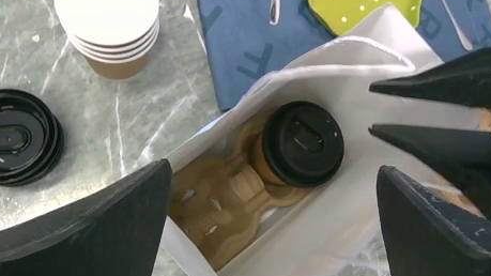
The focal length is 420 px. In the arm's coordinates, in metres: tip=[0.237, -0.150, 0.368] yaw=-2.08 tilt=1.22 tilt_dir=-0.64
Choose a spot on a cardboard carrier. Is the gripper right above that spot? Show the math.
Cardboard carrier: pixel (210, 196)
Where the gripper would land: (179, 228)
Gap right in the picture ≈ 0.030 m
Gap up in the picture ≈ 0.036 m
Picture right, in the arm's axes = (cos(yaw), sin(yaw)) = (cos(-2.08), sin(-2.08)) = (-0.487, -0.873)
Picture up, in the arm's axes = (-sin(yaw), cos(yaw)) = (0.873, -0.487)
Move = gap right × picture right + gap up × picture up = 0.030 × (-0.487, -0.873) + 0.036 × (0.873, -0.487) = (0.017, -0.044) m
Target = tip + move = (0.237, -0.150) + (0.017, -0.044) = (0.254, -0.194) m
Distance to move = √(0.017² + (-0.044)²) = 0.047 m
Lined up (within 0.02 m)? 0.047 ≥ 0.02, so no
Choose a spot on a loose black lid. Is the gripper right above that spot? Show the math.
Loose black lid: pixel (2, 136)
Where the gripper would land: (179, 228)
Gap right in the picture ≈ -0.176 m
Gap up in the picture ≈ 0.078 m
Picture right, in the arm's axes = (cos(yaw), sin(yaw)) = (cos(-2.08), sin(-2.08)) = (-0.487, -0.873)
Picture up, in the arm's axes = (-sin(yaw), cos(yaw)) = (0.873, -0.487)
Move = gap right × picture right + gap up × picture up = -0.176 × (-0.487, -0.873) + 0.078 × (0.873, -0.487) = (0.154, 0.116) m
Target = tip + move = (0.237, -0.150) + (0.154, 0.116) = (0.391, -0.034) m
Distance to move = √(0.154² + 0.116²) = 0.193 m
Lined up (within 0.02 m)? 0.193 ≥ 0.02, so no
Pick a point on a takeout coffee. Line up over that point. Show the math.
Takeout coffee: pixel (301, 144)
Where the gripper would land: (179, 228)
Gap right in the picture ≈ 0.098 m
Gap up in the picture ≈ 0.077 m
Picture right, in the arm's axes = (cos(yaw), sin(yaw)) = (cos(-2.08), sin(-2.08)) = (-0.487, -0.873)
Picture up, in the arm's axes = (-sin(yaw), cos(yaw)) = (0.873, -0.487)
Move = gap right × picture right + gap up × picture up = 0.098 × (-0.487, -0.873) + 0.077 × (0.873, -0.487) = (0.019, -0.123) m
Target = tip + move = (0.237, -0.150) + (0.019, -0.123) = (0.256, -0.273) m
Distance to move = √(0.019² + (-0.123)²) = 0.124 m
Already lined up (within 0.02 m)? 0.124 ≥ 0.02, so no
